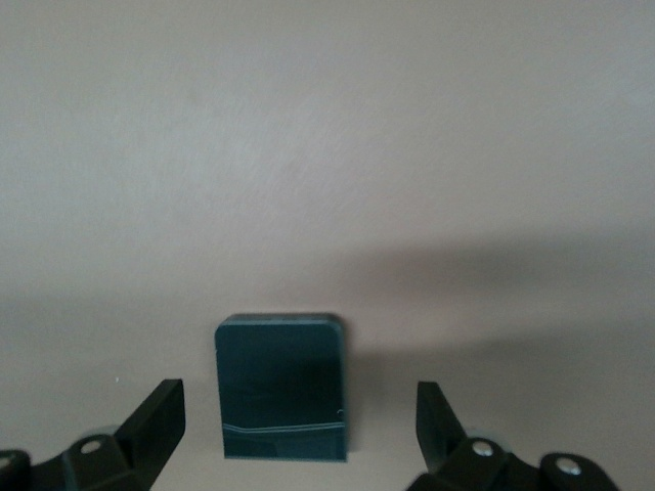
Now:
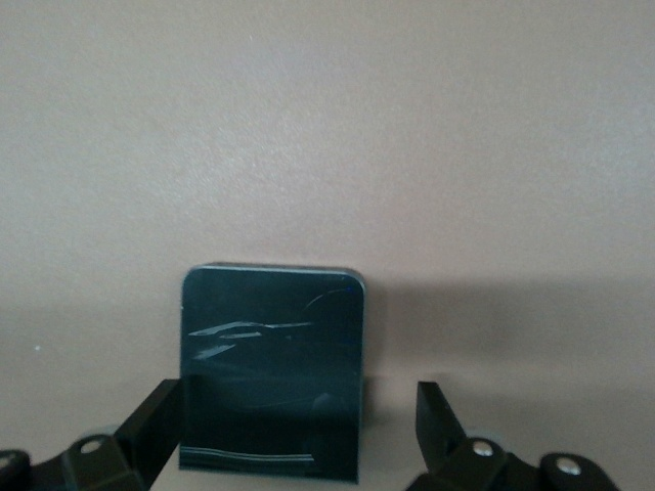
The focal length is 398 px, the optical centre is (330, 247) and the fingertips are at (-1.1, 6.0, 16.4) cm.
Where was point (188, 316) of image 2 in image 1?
[221, 364]
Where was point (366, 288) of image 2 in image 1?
[344, 330]
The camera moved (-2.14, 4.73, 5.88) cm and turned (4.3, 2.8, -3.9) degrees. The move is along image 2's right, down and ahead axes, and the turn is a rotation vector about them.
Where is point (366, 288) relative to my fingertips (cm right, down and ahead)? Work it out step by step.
Match in image 1: (344, 330)
Lens distortion: small
Corrected for the turn = (344, 330) rotated by (-4.3, -2.8, 3.9) degrees = (318, 362)
Parallax in y = 362 - 288 = 74 px
Pixels from centre = 362 - 247 = 115 px
Depth = (focal length * move down - pixels from centre * move ahead) / parallax = (398 * 4.73 - 115 * 5.88) / 74 = (1882.54 - 676.2) / 74 = 1206.34 / 74 = 16.3 cm
Right of the camera = (x - centre x) * depth / focal length = (366 - 330) * 16.3 / 398 = 1.5 cm
Down from the camera = (y - centre y) * depth / focal length = (288 - 247) * 16.3 / 398 = 1.7 cm
From the fingertips = (right, down, depth) - fingertips = (1.5, 1.7, 16.3) - (-1.1, 6.0, 16.4) = (2.6, -4.3, -0.1) cm
Would the fingertips close on that exact spot? no
